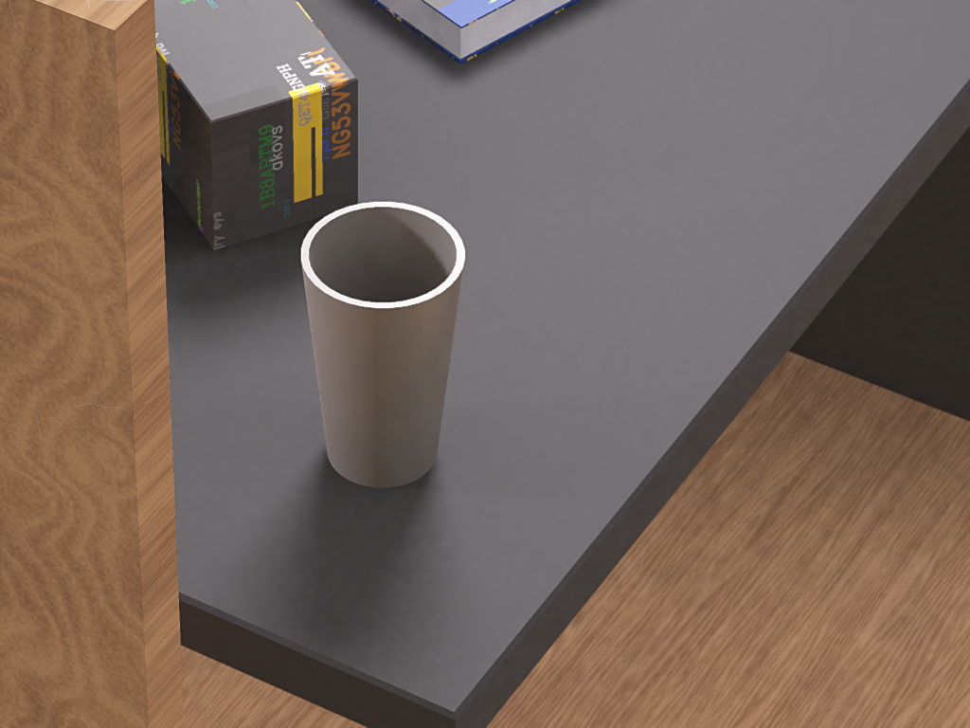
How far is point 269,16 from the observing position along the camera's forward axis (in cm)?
189.4

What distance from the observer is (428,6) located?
1.991 m

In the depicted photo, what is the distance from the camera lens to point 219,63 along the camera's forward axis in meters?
1.869

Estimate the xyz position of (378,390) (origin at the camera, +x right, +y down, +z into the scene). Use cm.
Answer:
(-4.3, 1.0, 173.3)

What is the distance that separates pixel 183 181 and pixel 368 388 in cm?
20.6

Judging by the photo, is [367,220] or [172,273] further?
[172,273]

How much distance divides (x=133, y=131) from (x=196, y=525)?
1.740 feet

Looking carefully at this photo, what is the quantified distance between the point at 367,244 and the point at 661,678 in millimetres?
1146

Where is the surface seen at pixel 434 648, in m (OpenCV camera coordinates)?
(-0.020, 0.113, 1.709)

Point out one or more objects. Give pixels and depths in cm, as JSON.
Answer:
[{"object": "box", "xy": [253, 117], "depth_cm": 184.8}]

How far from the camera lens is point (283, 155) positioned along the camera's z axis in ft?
6.137

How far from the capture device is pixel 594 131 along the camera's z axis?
1954 millimetres

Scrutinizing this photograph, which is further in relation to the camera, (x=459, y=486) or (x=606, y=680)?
(x=606, y=680)

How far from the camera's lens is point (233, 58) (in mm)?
1872

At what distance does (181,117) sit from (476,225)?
13.9 cm

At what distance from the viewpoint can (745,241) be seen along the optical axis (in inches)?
74.74

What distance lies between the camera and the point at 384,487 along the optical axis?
5.830ft

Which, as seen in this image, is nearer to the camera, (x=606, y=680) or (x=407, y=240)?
(x=407, y=240)
